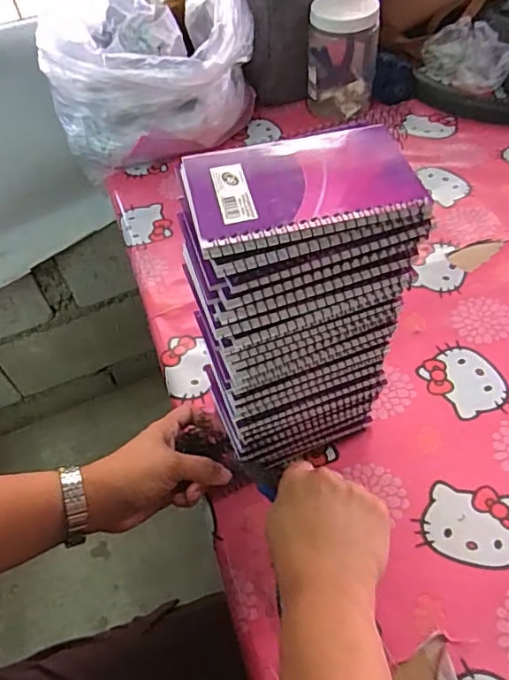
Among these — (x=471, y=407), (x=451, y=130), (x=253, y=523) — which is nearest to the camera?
(x=253, y=523)

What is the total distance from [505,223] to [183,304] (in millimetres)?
420

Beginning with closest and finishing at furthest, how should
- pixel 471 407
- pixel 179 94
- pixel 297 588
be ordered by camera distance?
pixel 297 588, pixel 471 407, pixel 179 94

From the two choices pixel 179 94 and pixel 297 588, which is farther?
pixel 179 94

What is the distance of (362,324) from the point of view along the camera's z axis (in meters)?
0.381

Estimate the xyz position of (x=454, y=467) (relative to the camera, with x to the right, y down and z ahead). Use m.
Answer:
(0.185, 0.117, 0.498)

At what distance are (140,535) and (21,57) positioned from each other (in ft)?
3.190

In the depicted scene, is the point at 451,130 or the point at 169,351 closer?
the point at 169,351

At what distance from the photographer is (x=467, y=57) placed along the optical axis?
0.846 meters

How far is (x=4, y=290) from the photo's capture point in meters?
1.082

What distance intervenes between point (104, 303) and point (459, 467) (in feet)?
2.953

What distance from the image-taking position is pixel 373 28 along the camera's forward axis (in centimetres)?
73.9

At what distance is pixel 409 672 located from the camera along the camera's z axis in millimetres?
407

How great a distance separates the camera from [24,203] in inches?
37.66

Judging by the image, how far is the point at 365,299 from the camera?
350 millimetres

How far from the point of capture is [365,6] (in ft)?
2.436

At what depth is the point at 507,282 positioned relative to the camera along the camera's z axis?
0.618 metres

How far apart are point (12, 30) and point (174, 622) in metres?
0.835

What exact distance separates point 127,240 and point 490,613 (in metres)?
0.580

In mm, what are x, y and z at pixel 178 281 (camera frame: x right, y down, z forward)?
(-95, -73, 667)

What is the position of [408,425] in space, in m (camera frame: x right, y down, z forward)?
(0.151, 0.084, 0.528)

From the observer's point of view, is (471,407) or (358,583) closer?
(358,583)

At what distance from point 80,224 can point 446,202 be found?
26.31 inches
